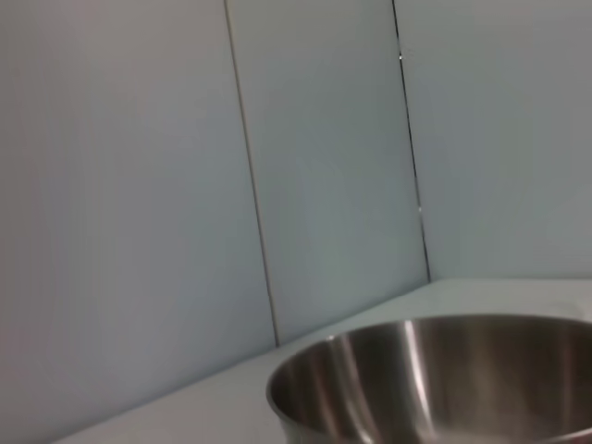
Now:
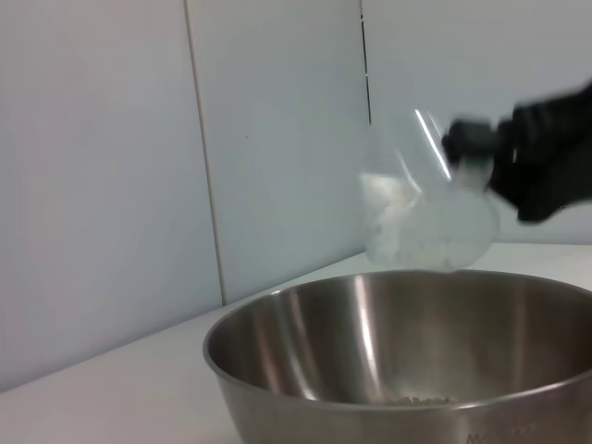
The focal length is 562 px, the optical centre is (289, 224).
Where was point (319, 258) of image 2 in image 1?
[368, 298]
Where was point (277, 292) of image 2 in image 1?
[331, 338]
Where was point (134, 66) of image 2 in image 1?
[191, 126]
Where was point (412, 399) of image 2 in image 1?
[464, 440]
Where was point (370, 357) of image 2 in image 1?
[423, 399]
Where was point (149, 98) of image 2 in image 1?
[205, 155]
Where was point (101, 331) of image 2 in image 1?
[165, 374]
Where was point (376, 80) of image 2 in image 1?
[417, 122]
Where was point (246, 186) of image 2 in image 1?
[295, 231]
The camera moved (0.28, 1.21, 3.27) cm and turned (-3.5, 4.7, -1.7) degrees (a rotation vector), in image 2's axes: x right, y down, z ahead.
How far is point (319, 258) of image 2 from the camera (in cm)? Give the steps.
In image 1: (368, 298)
Lens distortion: small
Without the rotation = (368, 298) rotated by (3.5, -4.7, 1.7) degrees = (319, 264)
Shift in y = 264 - 258 = 6 px, too small to triangulate
Estimated depth ≈ 84.9 cm
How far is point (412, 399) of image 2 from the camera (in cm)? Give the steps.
In image 1: (464, 440)
Lens distortion: small
Without the rotation = (464, 440) rotated by (3.5, -4.7, 1.7) degrees = (406, 402)
Shift in x = 406 - 412 = -6 px, too small to triangulate
Estimated depth ≈ 37.6 cm
